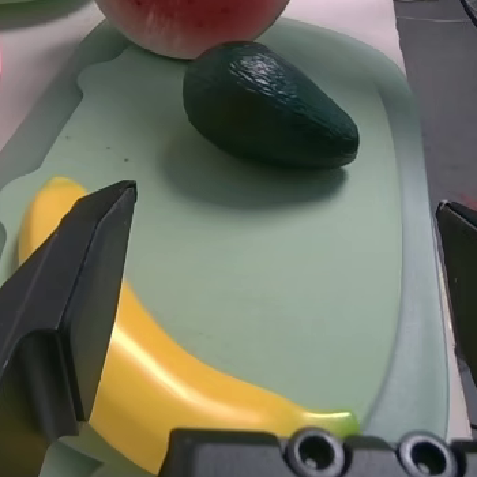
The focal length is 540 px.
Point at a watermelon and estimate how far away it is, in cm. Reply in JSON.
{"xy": [177, 2], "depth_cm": 28.4}
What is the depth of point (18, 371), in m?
0.075
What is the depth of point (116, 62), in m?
0.301
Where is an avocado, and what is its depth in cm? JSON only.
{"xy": [252, 104], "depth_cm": 22.2}
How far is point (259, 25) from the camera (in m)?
0.300
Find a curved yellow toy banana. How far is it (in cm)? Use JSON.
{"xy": [156, 390], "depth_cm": 14.7}
